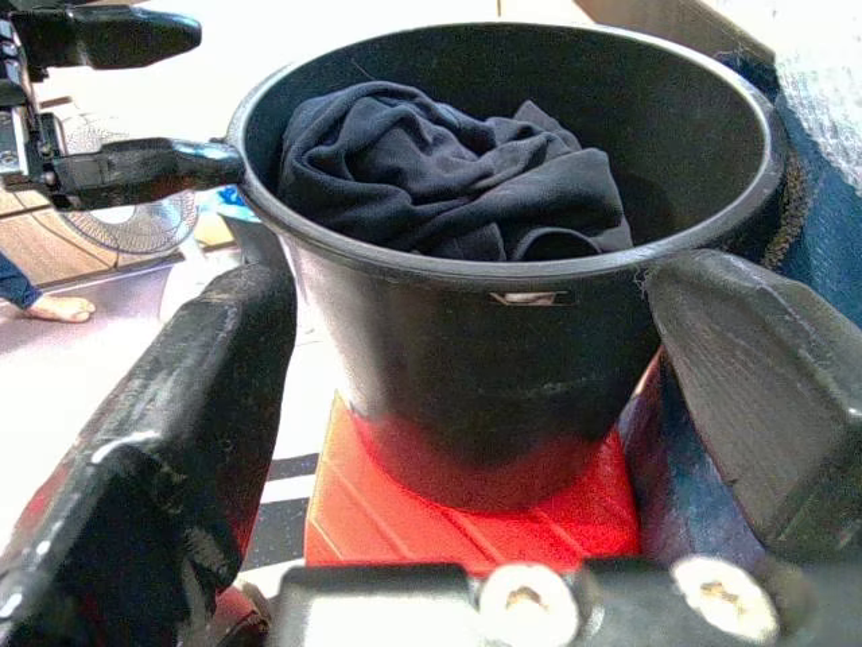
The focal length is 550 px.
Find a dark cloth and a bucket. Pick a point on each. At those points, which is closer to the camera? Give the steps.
Dark cloth: pixel (387, 167), depth ~ 31.3 cm
Bucket: pixel (486, 387), depth ~ 28.1 cm
Depths: 28.1 < 31.3
Closer: bucket
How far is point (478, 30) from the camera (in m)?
0.42
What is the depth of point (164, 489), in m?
0.06
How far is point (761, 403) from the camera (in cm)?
7.2
